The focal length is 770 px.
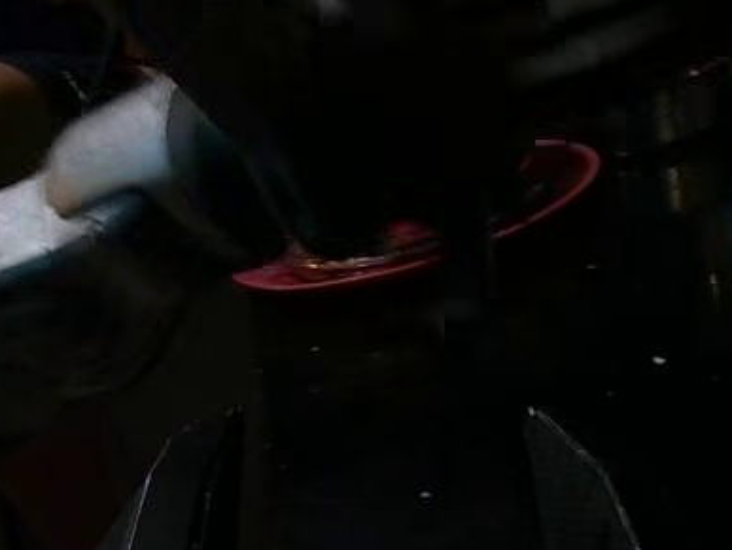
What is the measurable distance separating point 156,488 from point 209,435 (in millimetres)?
12

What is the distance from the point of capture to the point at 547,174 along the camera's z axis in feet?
1.355

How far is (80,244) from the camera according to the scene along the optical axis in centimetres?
20.4

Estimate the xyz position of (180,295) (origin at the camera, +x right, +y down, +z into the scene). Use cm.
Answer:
(-5.5, 0.6, 22.4)

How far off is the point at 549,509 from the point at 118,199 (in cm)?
14.8

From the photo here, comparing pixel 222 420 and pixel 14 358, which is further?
pixel 14 358

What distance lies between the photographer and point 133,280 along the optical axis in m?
0.212

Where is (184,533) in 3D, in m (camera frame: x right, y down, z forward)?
(-0.019, 0.027, 0.076)

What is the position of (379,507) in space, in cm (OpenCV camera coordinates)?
(0.4, 6.8, 22.2)

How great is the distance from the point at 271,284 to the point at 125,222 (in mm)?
185

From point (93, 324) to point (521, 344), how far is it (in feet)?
0.514

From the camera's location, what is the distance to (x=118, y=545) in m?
0.075

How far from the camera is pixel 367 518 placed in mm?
219

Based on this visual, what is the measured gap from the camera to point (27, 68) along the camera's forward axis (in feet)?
2.573

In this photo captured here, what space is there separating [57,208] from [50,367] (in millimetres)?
47

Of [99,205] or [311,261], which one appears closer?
[99,205]

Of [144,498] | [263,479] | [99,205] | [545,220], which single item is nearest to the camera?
[144,498]

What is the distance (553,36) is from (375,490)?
136mm

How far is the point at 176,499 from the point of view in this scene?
8.0 centimetres

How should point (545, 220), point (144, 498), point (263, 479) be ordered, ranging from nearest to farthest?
point (144, 498) → point (263, 479) → point (545, 220)

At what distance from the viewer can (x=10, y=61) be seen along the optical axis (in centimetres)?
78.3

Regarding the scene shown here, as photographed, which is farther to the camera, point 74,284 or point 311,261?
point 311,261

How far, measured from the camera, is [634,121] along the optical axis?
463mm
